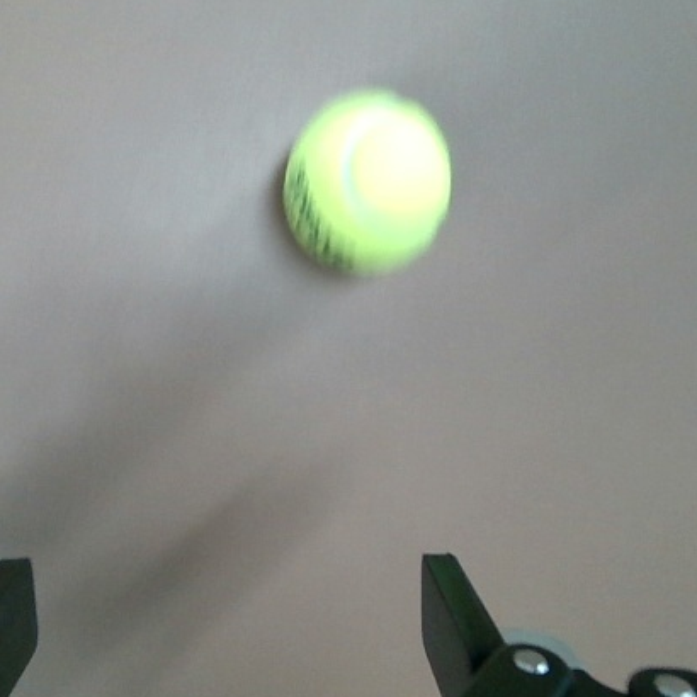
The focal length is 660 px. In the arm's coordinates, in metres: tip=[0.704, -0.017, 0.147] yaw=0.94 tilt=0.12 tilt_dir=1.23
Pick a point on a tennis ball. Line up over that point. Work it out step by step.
Tennis ball: pixel (368, 164)
Going straight down, the gripper lands at: (210, 432)
Offset right in the image ≈ 0.061 m
Offset up in the image ≈ 0.115 m
Image right, in the arm's axes = (cos(yaw), sin(yaw)) = (cos(0.94), sin(0.94)) = (0.590, 0.808)
Image up, in the arm's axes = (-sin(yaw), cos(yaw)) = (-0.808, 0.590)
Move = offset right × image right + offset up × image up = 0.061 × (0.590, 0.808) + 0.115 × (-0.808, 0.590) = (-0.057, 0.117) m
Goal = tip + move = (0.704, -0.017) + (-0.057, 0.117) = (0.647, 0.100) m
Length of the move = √((-0.057)² + 0.117²) = 0.130 m
Lined up to begin with (within 0.02 m)? 0.130 ≥ 0.02, so no
